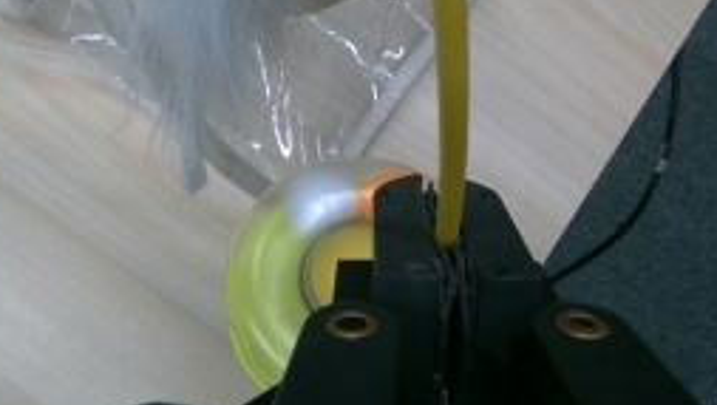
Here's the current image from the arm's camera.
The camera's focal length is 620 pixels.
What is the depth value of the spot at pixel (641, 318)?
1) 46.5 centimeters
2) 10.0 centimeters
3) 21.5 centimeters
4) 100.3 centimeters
4) 100.3 centimeters

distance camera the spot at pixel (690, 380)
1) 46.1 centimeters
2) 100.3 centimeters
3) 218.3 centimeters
2) 100.3 centimeters

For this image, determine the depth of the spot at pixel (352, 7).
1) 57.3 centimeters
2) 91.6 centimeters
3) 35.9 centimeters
3) 35.9 centimeters

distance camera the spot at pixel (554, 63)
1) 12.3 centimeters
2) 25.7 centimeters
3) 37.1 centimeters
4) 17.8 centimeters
3) 37.1 centimeters

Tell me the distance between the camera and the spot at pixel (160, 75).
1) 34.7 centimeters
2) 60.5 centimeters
1) 34.7 centimeters

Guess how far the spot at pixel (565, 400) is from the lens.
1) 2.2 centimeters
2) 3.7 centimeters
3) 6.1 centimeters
3) 6.1 centimeters

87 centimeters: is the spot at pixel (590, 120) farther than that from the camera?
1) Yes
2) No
2) No

